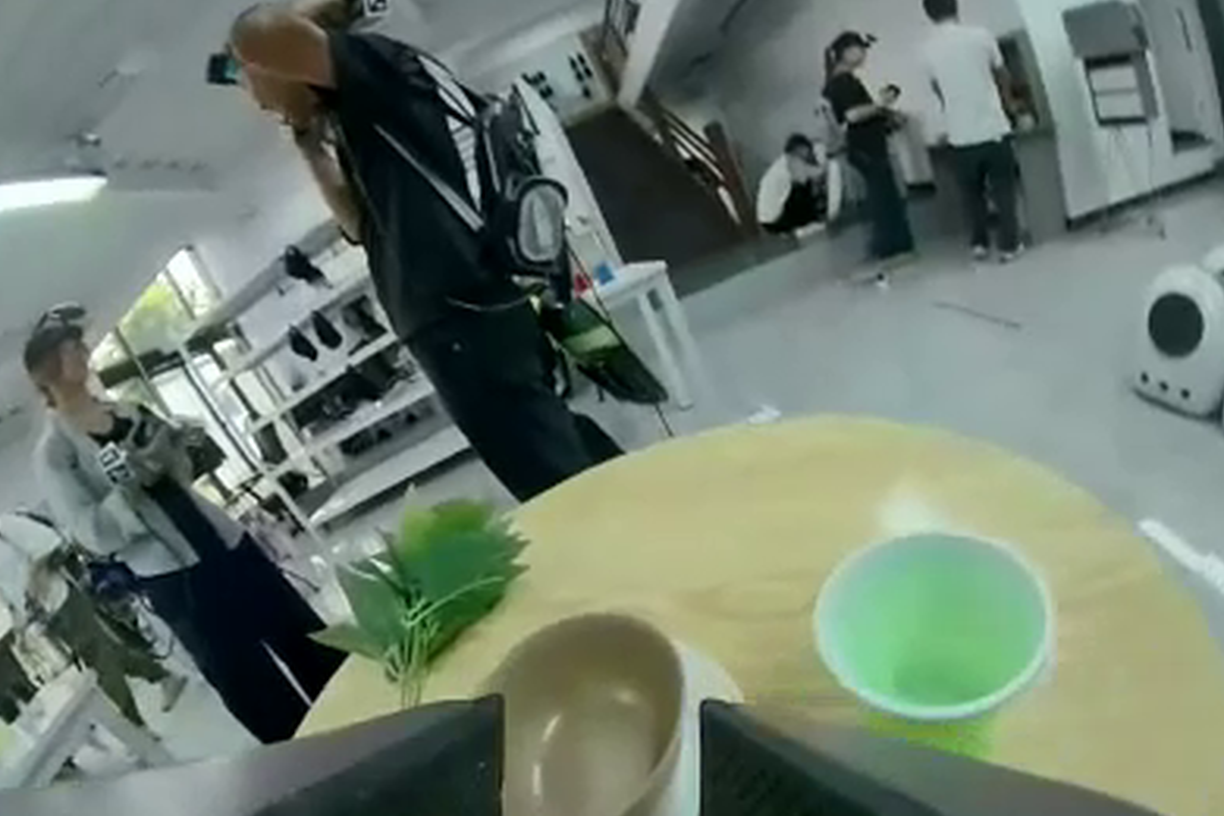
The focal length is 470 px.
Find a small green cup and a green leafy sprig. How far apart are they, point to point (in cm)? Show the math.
Small green cup: pixel (933, 619), depth ≈ 15.4 cm
Green leafy sprig: pixel (425, 569), depth ≈ 34.1 cm
Difference across the image ≈ 26.1 cm
Depth difference = 34.1 − 15.4 = 18.7 cm
Distance = √(difference across the image² + depth difference²) = √(26.1² + 18.7²) = 32.1 cm
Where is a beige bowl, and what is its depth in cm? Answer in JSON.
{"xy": [591, 714], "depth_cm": 22.6}
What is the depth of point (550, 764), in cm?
21.6
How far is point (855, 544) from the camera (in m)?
0.26
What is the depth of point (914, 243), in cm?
282.1
